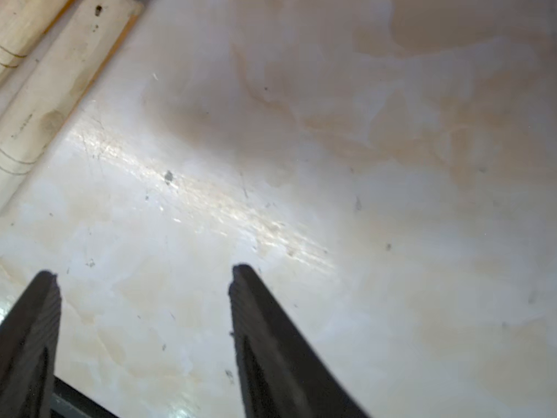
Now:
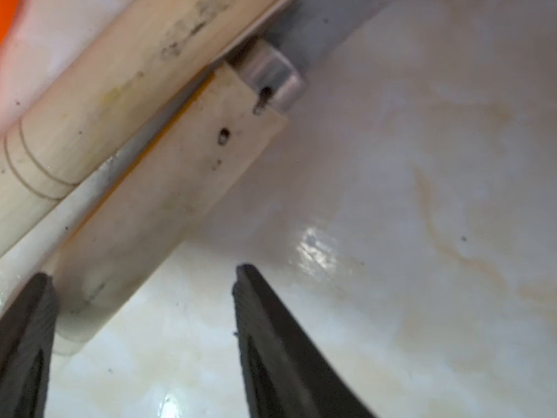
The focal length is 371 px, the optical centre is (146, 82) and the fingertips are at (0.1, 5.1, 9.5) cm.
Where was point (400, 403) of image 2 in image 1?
[242, 217]
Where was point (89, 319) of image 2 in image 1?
[24, 139]
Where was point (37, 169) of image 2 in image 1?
out of view
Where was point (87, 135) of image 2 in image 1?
[19, 15]
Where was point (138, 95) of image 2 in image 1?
out of view
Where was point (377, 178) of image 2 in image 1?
[210, 52]
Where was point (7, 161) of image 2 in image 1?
out of view
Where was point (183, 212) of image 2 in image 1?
[77, 61]
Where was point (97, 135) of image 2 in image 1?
[25, 15]
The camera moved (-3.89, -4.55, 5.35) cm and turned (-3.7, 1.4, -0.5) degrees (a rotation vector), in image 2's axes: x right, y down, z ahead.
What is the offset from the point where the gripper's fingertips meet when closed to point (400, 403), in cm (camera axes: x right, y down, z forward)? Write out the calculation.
Match in image 1: (242, 217)
Lens distortion: small
Without the rotation = (242, 217) rotated by (3.7, -1.4, 0.5) degrees = (229, 191)
Disparity in y = 191 - 403 = -212 px
Pixels from centre = 191 - 82 = 109 px
Depth = (focal length × move down - pixels from centre × move ahead) / disparity = (371 × (-4.55) - 109 × 5.35) / (-212) = (-1688.05 - 583.15) / (-212) = -2271.2 / (-212) = 10.7 cm
Right of the camera ≈ 7.4 cm
Down from the camera ≈ 8.7 cm
From the fingertips = (right, down, depth) - fingertips = (7.4, 8.7, 10.7) - (0.1, 5.1, 9.5) = (7.3, 3.6, 1.2) cm
Between the fingers? no
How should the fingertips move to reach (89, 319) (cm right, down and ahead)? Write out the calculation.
Match in image 1: (24, 139)
Lens distortion: small
Without the rotation = (24, 139) rotated by (3.7, -1.4, 0.5) degrees = (14, 114)
Disparity in y = 114 - 319 = -205 px
Pixels from centre = 114 - 82 = 32 px
Depth = (focal length × move down - pixels from centre × move ahead) / disparity = (371 × (-4.55) - 32 × 5.35) / (-205) = (-1688.05 - 171.2) / (-205) = -1859.25 / (-205) = 9.1 cm
Right of the camera ≈ -1.4 cm
Down from the camera ≈ 5.4 cm
From the fingertips = (right, down, depth) - fingertips = (-1.4, 5.4, 9.1) - (0.1, 5.1, 9.5) = (-1.5, 0.3, -0.4) cm
Between the fingers? yes
